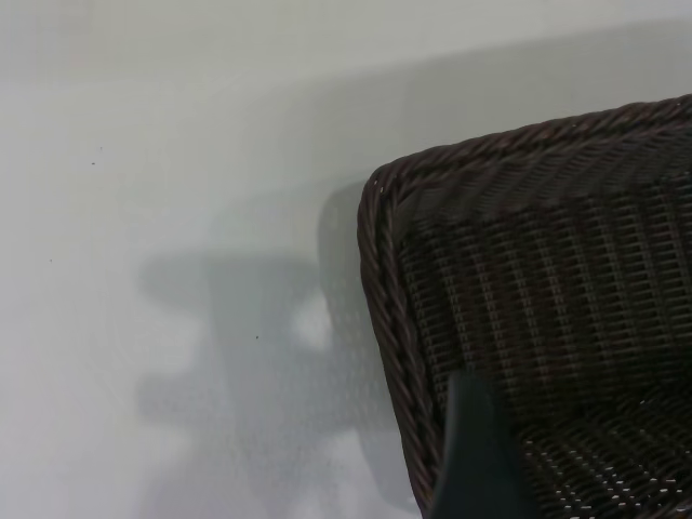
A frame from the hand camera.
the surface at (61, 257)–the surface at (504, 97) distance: 0.286 meters.
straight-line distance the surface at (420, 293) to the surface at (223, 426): 0.137 meters.
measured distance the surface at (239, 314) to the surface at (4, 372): 0.129 meters.
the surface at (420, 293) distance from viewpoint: 0.392 meters.
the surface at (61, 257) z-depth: 0.376 meters.
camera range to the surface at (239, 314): 0.389 meters.
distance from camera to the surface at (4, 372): 0.366 meters.
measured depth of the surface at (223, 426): 0.382 meters.
